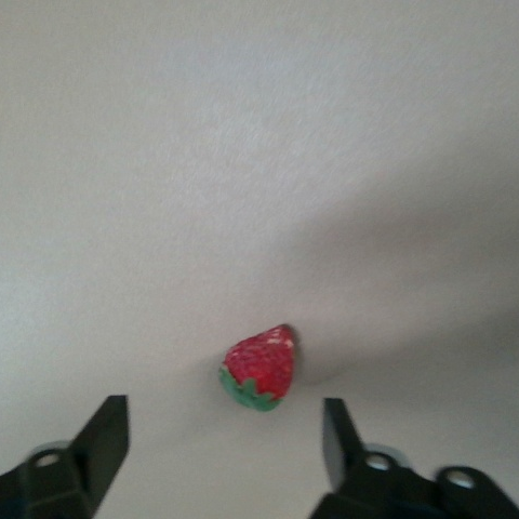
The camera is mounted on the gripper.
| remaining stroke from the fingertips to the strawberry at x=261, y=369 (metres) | 0.020 |
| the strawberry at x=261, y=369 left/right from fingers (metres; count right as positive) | +0.013 |
